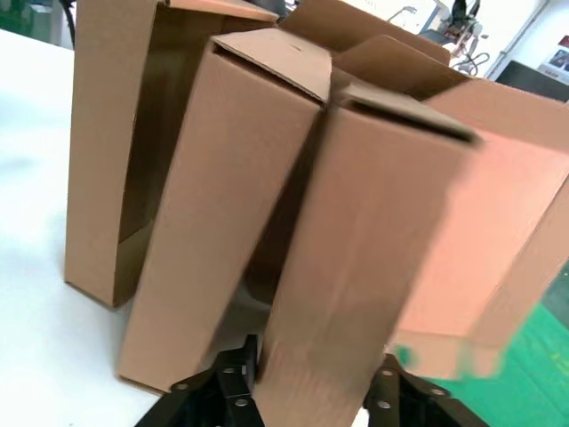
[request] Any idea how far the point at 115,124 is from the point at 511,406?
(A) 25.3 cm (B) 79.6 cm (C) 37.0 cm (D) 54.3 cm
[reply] D
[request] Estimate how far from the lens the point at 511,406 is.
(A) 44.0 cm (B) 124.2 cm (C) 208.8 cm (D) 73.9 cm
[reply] A
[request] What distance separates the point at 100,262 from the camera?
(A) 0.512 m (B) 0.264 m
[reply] B
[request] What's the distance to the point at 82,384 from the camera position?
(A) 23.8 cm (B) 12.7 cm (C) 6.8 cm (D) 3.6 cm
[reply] A
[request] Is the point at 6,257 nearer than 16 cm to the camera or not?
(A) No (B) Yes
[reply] A
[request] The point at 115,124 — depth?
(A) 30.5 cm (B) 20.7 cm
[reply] B
